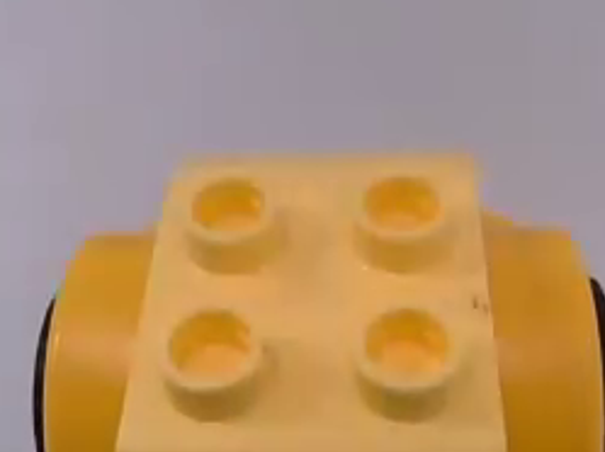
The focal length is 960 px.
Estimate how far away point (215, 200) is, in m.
0.088
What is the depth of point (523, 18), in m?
0.183
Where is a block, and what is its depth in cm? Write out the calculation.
Position in the image: (312, 416)
Opposite edges: (132, 357), (494, 357)
Span in pixels = 494 - 132 = 362 px
Actual span ~ 3.0 cm
Depth = focal length * actual span / span in pixels = 960 * 3.0 / 362 = 8.0 cm
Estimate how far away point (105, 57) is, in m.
0.186
